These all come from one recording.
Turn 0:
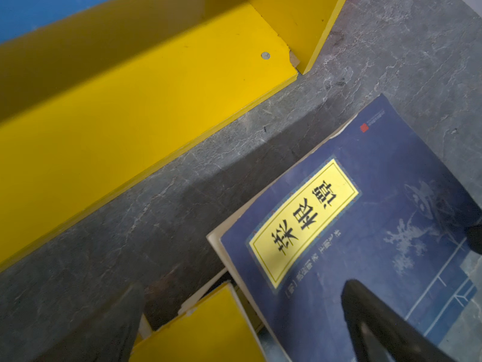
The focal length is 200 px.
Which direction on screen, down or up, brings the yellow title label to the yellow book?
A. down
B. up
A

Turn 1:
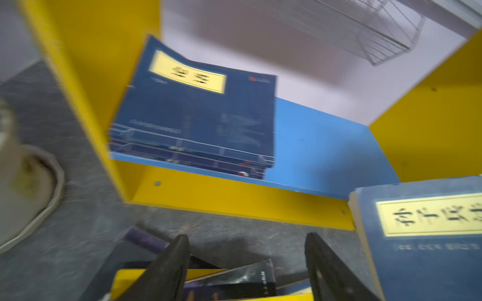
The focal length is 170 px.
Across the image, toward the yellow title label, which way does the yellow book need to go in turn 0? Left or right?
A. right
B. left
A

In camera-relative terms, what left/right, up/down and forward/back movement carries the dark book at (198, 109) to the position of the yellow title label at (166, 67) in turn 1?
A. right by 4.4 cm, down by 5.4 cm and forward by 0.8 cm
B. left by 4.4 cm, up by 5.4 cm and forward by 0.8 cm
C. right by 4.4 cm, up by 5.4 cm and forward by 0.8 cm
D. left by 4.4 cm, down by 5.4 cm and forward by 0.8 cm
B

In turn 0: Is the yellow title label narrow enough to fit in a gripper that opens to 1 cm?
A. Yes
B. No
B

